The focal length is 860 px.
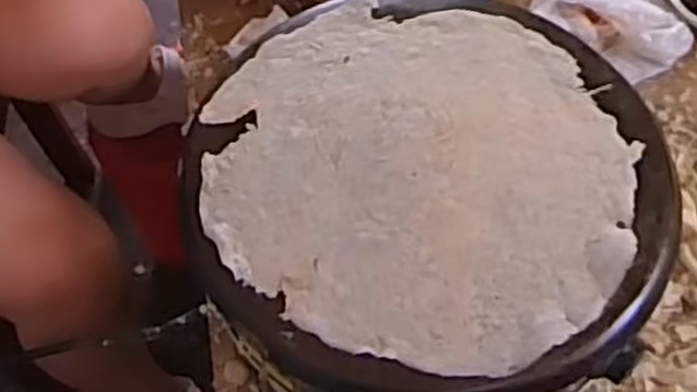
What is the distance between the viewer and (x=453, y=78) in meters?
0.736

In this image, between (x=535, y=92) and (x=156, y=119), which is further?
(x=156, y=119)

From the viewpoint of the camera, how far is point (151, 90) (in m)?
1.203

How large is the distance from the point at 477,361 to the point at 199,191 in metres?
0.251

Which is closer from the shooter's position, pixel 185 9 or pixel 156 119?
pixel 185 9

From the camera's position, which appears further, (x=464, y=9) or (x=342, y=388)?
(x=464, y=9)

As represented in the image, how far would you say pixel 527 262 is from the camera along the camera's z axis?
64.3cm

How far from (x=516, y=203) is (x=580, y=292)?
0.266ft

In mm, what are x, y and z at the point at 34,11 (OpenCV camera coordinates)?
(-303, -178, 808)

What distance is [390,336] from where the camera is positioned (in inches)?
24.37

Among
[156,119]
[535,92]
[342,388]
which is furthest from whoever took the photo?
[156,119]

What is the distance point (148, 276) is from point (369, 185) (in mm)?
856

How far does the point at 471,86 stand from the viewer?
2.386 feet

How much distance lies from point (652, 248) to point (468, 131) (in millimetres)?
164

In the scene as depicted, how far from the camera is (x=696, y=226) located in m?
0.811

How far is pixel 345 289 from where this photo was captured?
0.639 metres

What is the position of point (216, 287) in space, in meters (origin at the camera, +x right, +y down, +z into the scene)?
(-0.100, 0.070, 0.657)

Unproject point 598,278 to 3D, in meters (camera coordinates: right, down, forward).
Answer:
(0.179, 0.059, 0.636)

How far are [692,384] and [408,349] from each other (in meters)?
0.291

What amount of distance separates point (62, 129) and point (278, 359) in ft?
3.154

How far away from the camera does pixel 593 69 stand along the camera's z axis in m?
0.742

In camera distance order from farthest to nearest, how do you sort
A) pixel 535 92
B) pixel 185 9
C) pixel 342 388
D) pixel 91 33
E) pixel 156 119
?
pixel 156 119 > pixel 185 9 > pixel 91 33 > pixel 535 92 > pixel 342 388

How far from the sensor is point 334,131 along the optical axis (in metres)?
0.708
